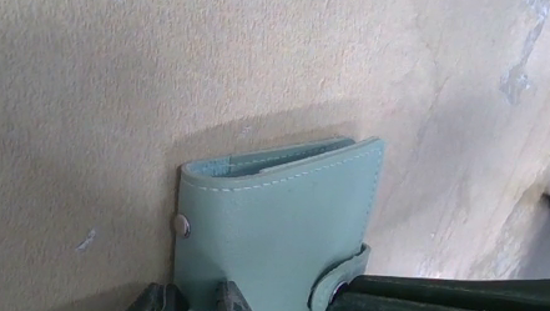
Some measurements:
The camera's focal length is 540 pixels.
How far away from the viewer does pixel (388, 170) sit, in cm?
Somewhere near 22.2 centimetres.

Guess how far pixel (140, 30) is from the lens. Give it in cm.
Depth: 12.4 centimetres.

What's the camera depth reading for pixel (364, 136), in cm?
20.2 centimetres from the camera.

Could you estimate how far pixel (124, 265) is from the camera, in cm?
Pixel (124, 265) sits about 13.9 centimetres away.

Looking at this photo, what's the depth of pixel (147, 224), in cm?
That's 14.1 centimetres.

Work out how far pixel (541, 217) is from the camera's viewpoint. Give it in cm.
Close to 39.2 centimetres.

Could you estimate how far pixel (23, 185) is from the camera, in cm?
That's 11.2 centimetres.

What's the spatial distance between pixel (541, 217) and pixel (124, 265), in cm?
About 34.0 centimetres, straight-line.

